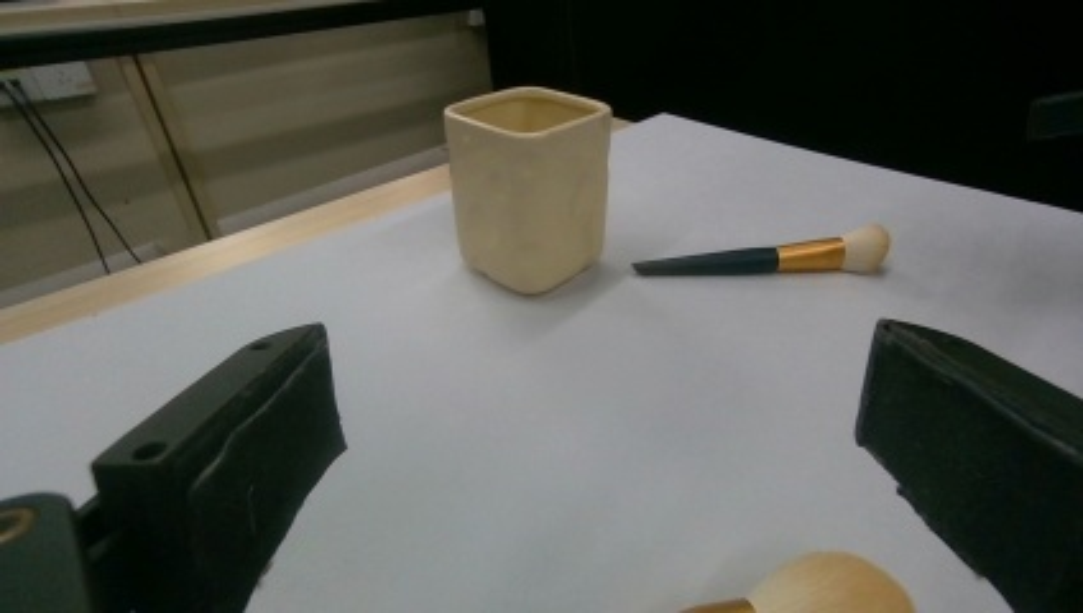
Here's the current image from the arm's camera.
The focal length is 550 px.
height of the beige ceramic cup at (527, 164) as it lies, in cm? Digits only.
10.8

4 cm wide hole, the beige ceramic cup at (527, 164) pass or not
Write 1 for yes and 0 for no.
0

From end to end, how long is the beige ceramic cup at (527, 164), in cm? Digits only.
13.7

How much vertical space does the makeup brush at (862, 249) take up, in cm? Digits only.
2.5

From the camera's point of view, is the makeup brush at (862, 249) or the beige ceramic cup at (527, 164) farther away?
makeup brush

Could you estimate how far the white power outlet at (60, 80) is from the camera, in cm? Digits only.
106.6

